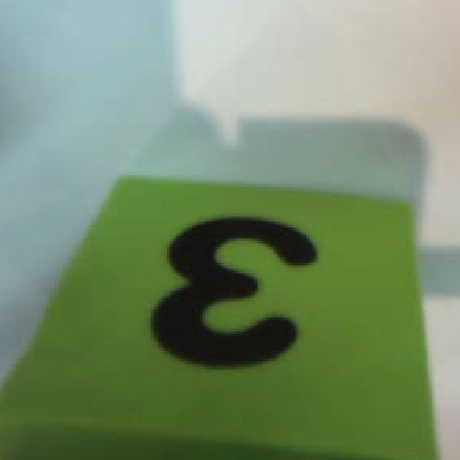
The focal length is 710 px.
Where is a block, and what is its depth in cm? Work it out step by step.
Location: (218, 391)
Edges: (16, 365), (426, 365)
Span in pixels = 426 - 16 = 410 px
True span ≈ 4.5 cm
Depth = focal length × true span / span in pixels = 710 × 4.5 / 410 = 7.8 cm
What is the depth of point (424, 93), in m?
0.113
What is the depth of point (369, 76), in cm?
11.2
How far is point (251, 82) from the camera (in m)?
0.113
